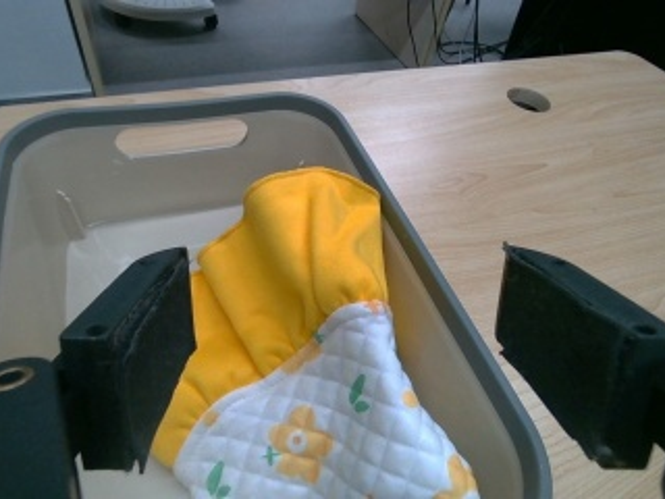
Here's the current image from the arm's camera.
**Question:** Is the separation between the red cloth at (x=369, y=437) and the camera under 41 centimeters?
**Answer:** I don't see the red cloth anywhere in the frame.

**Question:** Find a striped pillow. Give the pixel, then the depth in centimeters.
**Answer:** I don't see the striped pillow anywhere in the frame.

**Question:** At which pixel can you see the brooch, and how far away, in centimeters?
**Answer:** I'd need a view that shows the brooch, and this one doesn't.

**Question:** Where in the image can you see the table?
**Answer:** (x=587, y=165)

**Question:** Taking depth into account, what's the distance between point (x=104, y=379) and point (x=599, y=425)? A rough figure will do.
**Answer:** About 8 centimeters

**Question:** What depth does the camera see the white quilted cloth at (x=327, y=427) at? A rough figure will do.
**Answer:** About 19 centimeters

